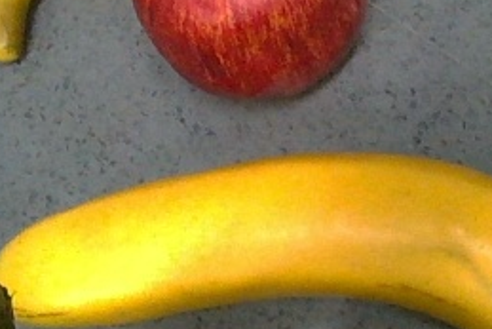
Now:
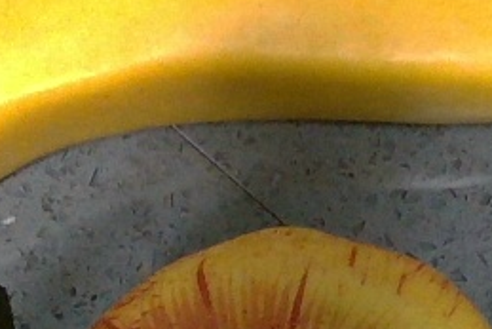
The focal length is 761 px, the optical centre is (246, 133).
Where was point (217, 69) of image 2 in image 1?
out of view
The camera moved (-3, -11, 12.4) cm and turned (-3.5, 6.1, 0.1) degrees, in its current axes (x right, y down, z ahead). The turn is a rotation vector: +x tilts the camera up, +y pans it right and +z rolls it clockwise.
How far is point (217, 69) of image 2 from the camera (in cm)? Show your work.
In image 1: out of view, so can't triangulate
Estimated depth ≈ 13.6 cm
